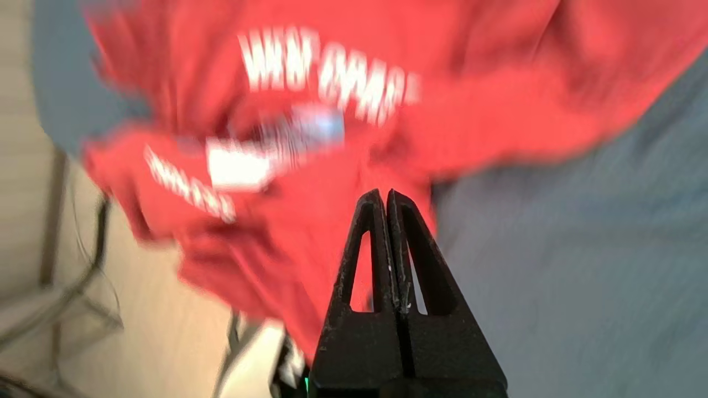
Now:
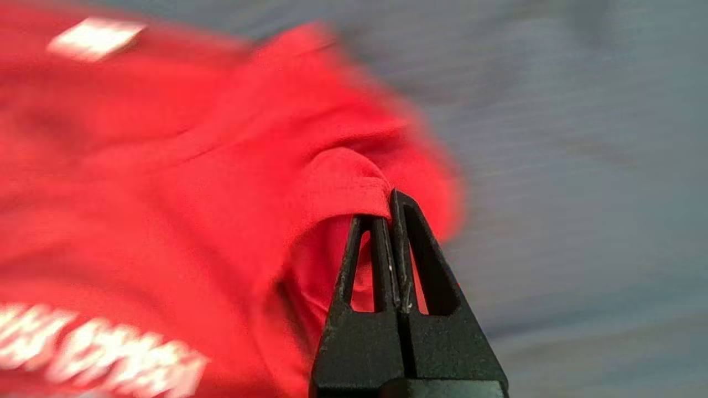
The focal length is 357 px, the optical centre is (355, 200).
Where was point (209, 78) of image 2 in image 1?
out of view
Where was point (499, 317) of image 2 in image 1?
out of view
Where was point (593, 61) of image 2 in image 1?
out of view
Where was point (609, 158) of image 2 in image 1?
out of view
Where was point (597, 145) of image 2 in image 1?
out of view
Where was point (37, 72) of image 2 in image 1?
out of view
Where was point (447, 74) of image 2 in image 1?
out of view
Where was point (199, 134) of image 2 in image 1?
out of view
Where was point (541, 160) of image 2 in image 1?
out of view
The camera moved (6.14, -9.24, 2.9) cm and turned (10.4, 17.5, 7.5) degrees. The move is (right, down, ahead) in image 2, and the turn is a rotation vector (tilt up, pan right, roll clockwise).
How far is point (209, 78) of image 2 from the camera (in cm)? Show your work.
Same point in image 1: out of view, so can't triangulate
Estimated depth ≈ 17.2 cm
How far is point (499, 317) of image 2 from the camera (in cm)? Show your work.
Same point in image 1: out of view, so can't triangulate
Estimated depth ≈ 19.3 cm
